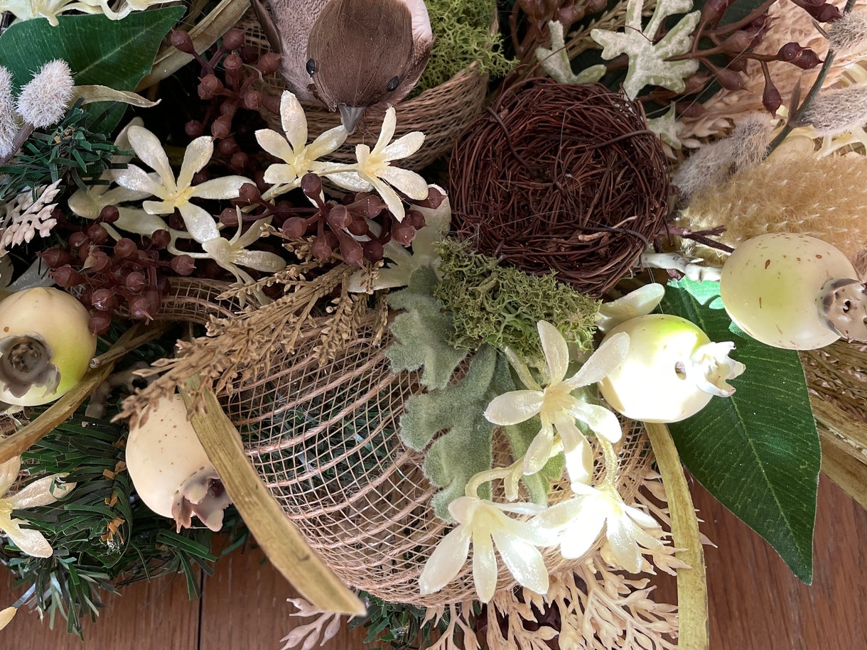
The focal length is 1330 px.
How much jaw opening does the brown twig nest ball at (562, 182) require, in cm? Format: JSON -> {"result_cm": 6.3}
How far should the jaws open to grab the dark red berry sprig at (116, 271), in cm? Format: JSON -> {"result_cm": 4.4}
Not the length, the width: how wide is the pale green faux pomegranate at (667, 370), in cm? Format: JSON -> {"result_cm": 3.9}
